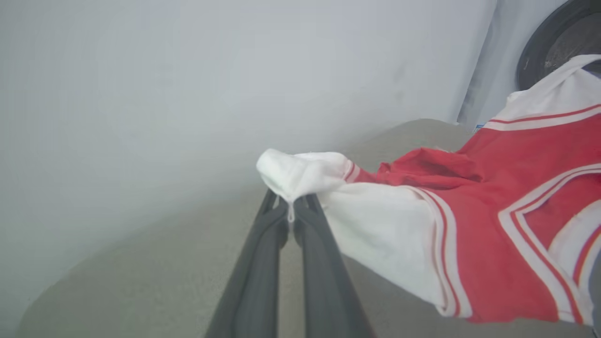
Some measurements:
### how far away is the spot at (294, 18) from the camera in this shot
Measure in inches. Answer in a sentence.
I'd say 20.7 inches.

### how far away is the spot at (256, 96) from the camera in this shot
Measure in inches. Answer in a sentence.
I'd say 22.9 inches.

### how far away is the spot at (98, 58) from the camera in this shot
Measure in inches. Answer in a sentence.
I'd say 16.3 inches.

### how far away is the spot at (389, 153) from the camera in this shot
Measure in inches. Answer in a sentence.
I'd say 24.7 inches.

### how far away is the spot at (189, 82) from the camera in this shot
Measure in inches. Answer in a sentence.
I'd say 19.8 inches.

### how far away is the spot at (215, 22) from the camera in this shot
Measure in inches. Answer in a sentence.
I'd say 18.3 inches.

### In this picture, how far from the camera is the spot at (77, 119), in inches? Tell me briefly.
Close to 17.5 inches.

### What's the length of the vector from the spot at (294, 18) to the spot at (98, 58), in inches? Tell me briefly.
Close to 16.1 inches.

